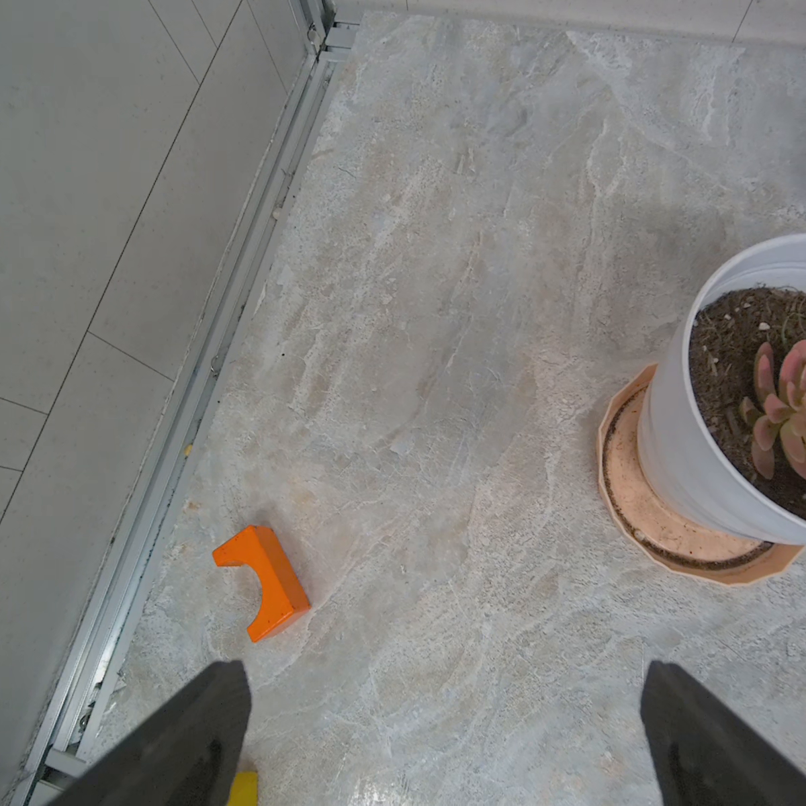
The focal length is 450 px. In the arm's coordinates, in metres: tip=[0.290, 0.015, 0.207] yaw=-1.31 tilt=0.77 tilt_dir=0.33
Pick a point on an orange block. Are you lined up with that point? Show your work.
Orange block: pixel (266, 582)
Spot straight below the gripper: (467, 606)
Offset right in the picture ≈ -0.119 m
Offset up in the picture ≈ 0.014 m
Picture right, in the arm's axes = (cos(yaw), sin(yaw)) = (cos(-1.31), sin(-1.31)) = (0.258, -0.966)
Picture up, in the arm's axes = (-sin(yaw), cos(yaw)) = (0.966, 0.258)
Move = offset right * picture right + offset up * picture up = -0.119 * (0.258, -0.966) + 0.014 * (0.966, 0.258) = (-0.017, 0.119) m
Target = tip + move = (0.290, 0.015) + (-0.017, 0.119) = (0.273, 0.134) m
Distance to move = sqrt((-0.017)^2 + 0.119^2) = 0.120 m
Lined up (within 0.02 m)? 0.120 >= 0.02, so no
